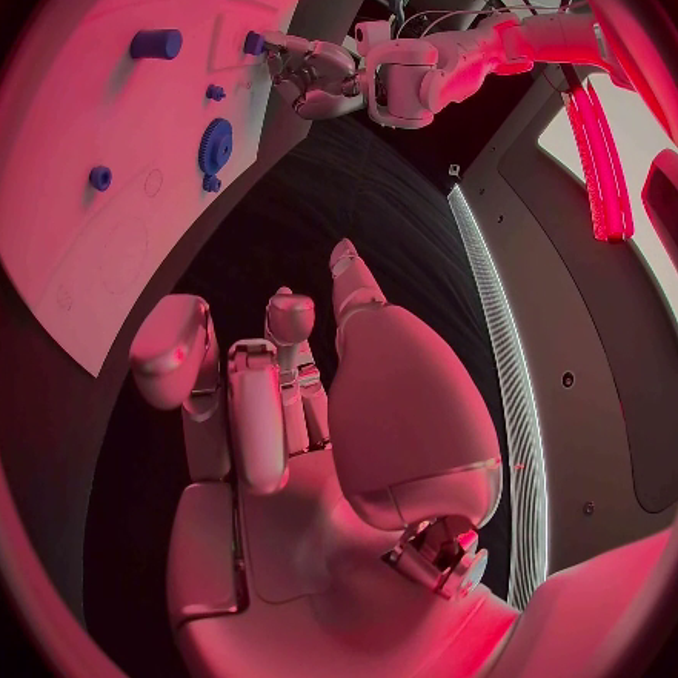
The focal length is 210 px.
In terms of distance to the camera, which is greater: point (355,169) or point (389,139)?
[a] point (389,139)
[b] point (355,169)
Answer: a
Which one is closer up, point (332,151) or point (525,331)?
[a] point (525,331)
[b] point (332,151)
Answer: a
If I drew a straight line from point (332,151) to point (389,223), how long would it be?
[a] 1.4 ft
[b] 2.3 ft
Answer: b
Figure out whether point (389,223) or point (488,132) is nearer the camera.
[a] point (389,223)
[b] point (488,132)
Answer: a
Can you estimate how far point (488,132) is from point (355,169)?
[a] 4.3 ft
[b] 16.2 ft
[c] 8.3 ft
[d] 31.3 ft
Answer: c
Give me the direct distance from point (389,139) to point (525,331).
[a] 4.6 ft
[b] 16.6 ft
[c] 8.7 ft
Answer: c
